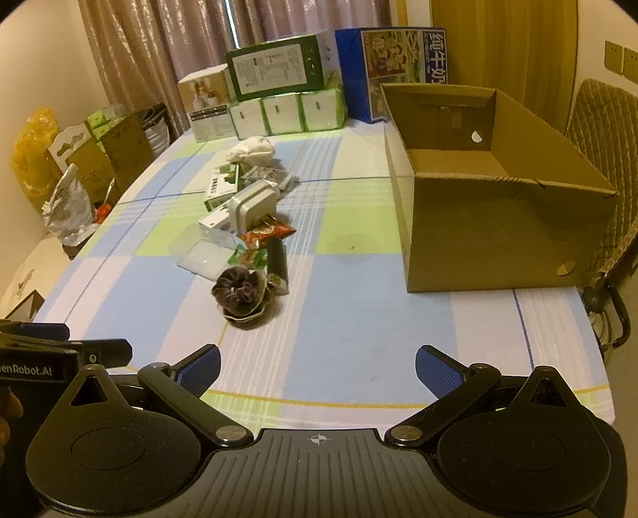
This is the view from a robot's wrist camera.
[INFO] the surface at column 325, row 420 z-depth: 22 cm.
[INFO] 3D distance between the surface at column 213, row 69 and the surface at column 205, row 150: 22 cm.
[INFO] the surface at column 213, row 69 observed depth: 57 cm.
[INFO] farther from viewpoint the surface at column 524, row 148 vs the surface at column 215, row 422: The surface at column 524, row 148.
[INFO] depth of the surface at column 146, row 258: 40 cm.
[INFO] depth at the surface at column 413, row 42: 50 cm.
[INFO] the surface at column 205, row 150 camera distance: 64 cm.
